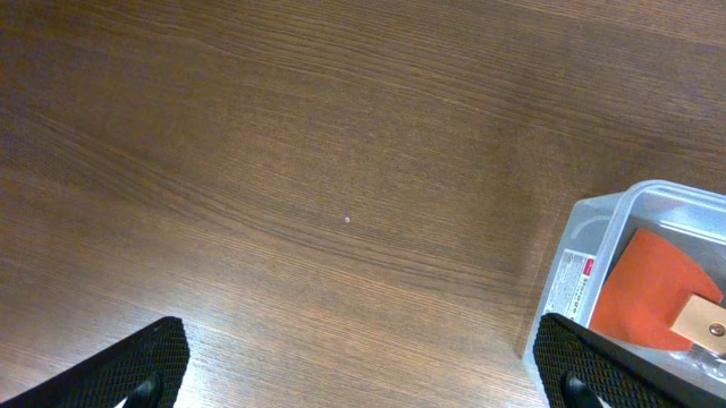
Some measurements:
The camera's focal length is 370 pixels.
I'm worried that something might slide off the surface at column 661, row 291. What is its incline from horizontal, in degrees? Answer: 15
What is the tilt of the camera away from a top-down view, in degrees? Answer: 7
